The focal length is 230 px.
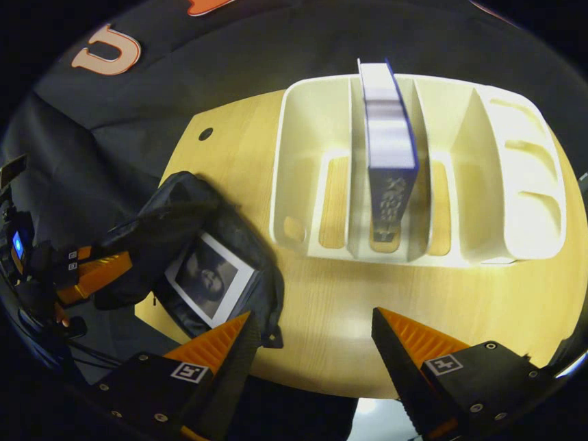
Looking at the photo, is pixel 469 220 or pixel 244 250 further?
pixel 244 250

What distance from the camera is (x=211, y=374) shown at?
2.66 inches

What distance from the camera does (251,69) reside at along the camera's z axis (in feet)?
1.37

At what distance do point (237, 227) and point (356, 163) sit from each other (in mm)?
258

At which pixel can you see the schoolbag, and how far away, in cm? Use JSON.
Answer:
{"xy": [178, 215], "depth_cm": 29.0}

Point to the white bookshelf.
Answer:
(503, 174)

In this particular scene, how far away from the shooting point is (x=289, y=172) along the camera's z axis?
27.5 centimetres

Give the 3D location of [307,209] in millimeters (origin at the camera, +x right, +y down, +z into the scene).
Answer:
(20, -20, 337)

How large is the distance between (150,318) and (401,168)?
2.251 feet

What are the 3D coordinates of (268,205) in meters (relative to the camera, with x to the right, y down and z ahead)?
(-0.048, -0.033, 0.415)

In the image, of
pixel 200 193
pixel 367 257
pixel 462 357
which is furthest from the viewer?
pixel 200 193

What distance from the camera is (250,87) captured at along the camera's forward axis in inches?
20.05

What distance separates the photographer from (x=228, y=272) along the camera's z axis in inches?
14.01

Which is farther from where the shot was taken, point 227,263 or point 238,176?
point 238,176

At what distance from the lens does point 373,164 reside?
0.383ft

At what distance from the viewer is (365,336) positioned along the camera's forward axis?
274 millimetres

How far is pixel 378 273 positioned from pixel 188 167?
0.58 m

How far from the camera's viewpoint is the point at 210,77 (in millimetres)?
444

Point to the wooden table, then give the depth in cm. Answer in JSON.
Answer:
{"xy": [346, 304], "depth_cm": 30.3}

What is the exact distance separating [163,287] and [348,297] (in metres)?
0.41
